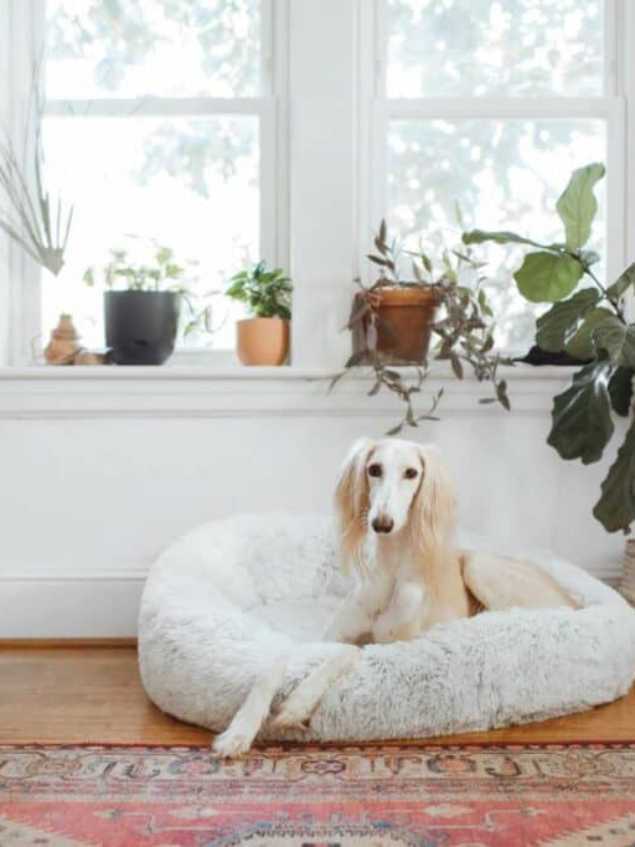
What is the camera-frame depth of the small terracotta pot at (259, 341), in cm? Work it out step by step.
Edge pixels: (236, 340), (289, 340)
True size parallel to the image plane ≈ 15.5 cm
Size in pixels = 289 - 236 = 53 px
Focal length ≈ 1040 px
Depth = focal length * true size / size in pixels = 1040 * 15.5 / 53 = 304.2 cm
